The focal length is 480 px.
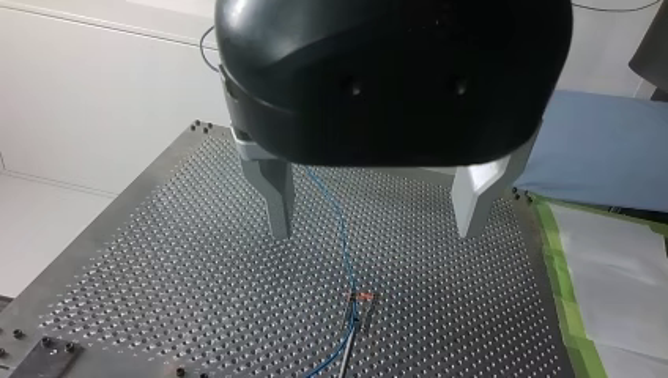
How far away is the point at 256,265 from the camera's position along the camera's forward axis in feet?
2.551

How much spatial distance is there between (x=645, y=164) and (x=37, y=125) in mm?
2011

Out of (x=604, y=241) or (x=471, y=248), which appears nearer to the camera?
(x=471, y=248)

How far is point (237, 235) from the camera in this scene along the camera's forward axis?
83.0 centimetres

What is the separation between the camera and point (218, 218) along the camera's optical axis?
0.863 meters

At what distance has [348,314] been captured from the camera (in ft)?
2.369

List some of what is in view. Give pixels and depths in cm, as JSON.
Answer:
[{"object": "small clip", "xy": [359, 298], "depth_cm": 74.9}]

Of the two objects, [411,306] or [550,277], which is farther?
[550,277]

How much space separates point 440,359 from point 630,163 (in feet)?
2.863

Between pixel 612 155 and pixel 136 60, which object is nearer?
pixel 612 155

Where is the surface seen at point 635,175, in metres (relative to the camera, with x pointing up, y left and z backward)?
(0.070, -0.736, -1.193)

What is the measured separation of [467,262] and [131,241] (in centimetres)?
57.7

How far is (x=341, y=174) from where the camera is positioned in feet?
3.478

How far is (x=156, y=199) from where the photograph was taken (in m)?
0.878

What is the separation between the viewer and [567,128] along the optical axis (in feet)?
4.330

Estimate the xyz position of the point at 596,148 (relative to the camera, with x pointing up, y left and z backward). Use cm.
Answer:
(14.5, -67.4, -126.2)

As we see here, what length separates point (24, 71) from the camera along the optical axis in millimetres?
1688

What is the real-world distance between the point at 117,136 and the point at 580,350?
164.9 cm
